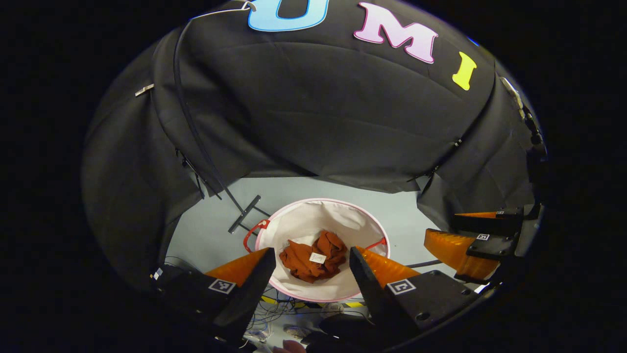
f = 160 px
Q: how much farther is the pale grey floor near (401, 215) compared to the foot bar near (244, 214)
Options: 37.0 cm | 17.7 cm
A: 17.7 cm
Q: how much farther is point (445, 197) compared to point (320, 91)
Options: 18.9 cm | 59.7 cm | 33.6 cm | 106.0 cm
A: 33.6 cm
Q: how much farther is point (433, 203) compared to point (368, 105)
Options: 85.4 cm | 40.2 cm | 19.0 cm
A: 40.2 cm
Q: how much farther is point (428, 197) compared to point (213, 247)
Options: 20.4 cm | 29.4 cm
A: 20.4 cm
Q: Find the distance between point (422, 177) and the camera.
Options: 68.8 cm | 109.1 cm
A: 109.1 cm
Q: Judging from the image, how far is the foot bar near (244, 214) from the pale grey floor near (401, 215)?
Options: 377.6 cm | 117.4 cm | 210.5 cm | 65.5 cm
A: 117.4 cm
